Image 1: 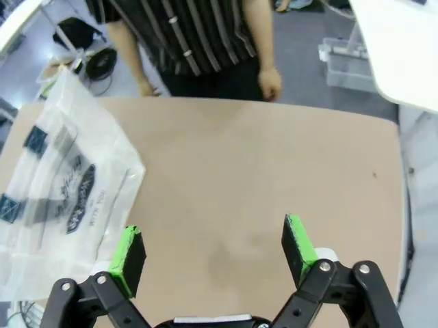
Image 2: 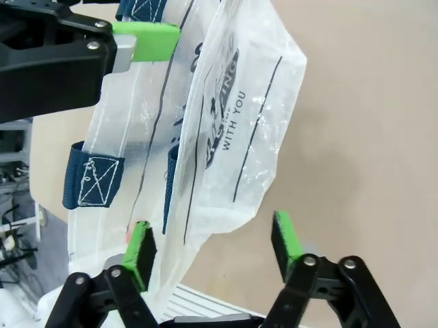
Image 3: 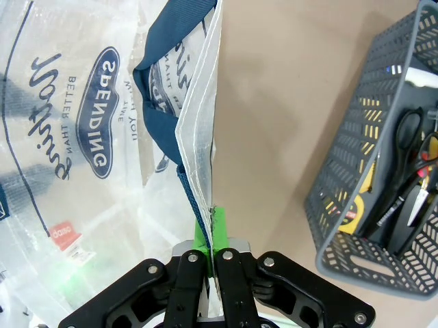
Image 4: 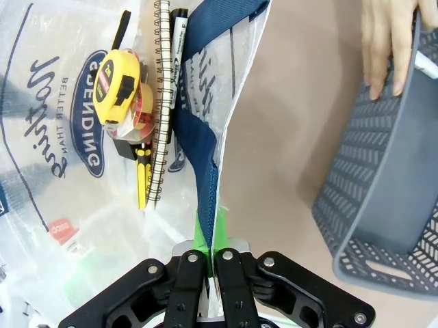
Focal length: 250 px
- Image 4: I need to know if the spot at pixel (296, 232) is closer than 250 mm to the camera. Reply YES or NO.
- NO.
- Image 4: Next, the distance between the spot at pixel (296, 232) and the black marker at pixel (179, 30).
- 294 mm.
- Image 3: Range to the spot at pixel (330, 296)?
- 75 mm.
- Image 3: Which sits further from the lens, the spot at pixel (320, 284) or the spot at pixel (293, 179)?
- The spot at pixel (293, 179).
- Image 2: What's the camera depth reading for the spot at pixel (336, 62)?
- 308 mm.
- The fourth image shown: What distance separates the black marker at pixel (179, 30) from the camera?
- 166 mm.
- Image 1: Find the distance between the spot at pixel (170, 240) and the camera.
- 472 mm.
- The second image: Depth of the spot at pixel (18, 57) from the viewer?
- 61 mm.
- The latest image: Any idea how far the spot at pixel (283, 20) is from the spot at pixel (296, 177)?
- 216 mm.
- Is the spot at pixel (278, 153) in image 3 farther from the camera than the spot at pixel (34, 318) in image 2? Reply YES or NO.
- NO.
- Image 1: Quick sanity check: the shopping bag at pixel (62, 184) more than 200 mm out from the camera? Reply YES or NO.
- YES.
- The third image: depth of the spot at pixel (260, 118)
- 316 mm.
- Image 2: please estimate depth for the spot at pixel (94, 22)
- 85 mm.
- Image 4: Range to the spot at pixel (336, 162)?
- 286 mm.
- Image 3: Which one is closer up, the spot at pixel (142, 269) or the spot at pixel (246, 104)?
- The spot at pixel (142, 269).
